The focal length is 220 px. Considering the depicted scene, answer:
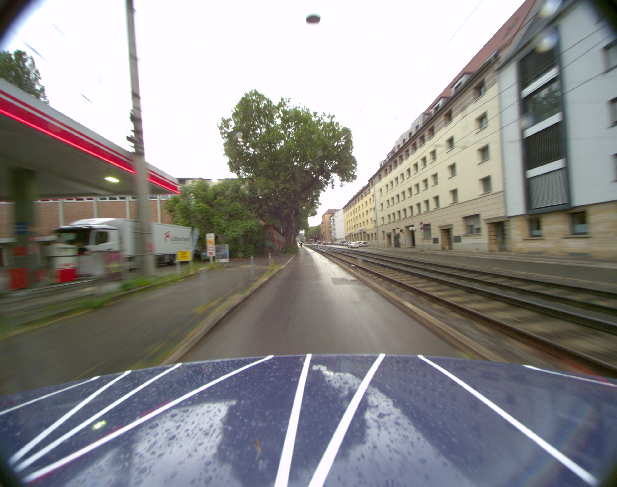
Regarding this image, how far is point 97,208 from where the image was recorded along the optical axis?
25786 mm

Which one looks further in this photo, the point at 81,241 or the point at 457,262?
the point at 457,262

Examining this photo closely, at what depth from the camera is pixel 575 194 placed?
13677mm

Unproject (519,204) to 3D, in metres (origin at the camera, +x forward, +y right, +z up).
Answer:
(17.14, 16.61, 3.27)

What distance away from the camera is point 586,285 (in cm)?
810

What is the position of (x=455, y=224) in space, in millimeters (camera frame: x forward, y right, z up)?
(24447, 16416, 2386)

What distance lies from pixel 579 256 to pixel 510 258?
3.34 metres

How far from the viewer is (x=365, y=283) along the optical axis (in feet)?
27.4

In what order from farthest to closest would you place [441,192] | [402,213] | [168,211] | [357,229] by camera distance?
[357,229] > [402,213] > [441,192] > [168,211]

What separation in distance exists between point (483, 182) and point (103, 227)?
30.6 meters

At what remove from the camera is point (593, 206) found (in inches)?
512

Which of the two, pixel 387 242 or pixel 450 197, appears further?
pixel 387 242

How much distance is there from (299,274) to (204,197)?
16.1 meters

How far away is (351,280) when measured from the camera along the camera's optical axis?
383 inches

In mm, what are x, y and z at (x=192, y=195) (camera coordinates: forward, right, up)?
(26970, -14610, 6227)

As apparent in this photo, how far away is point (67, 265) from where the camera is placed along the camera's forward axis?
8998 mm

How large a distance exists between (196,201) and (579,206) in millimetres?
29615

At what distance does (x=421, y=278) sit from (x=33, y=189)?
16.0 m

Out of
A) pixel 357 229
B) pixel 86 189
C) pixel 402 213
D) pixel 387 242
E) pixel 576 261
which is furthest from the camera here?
pixel 357 229

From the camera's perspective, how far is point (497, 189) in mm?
19077

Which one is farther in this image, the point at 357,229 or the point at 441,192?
the point at 357,229

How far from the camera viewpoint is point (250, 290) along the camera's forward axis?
7150 mm

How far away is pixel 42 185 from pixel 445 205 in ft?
107
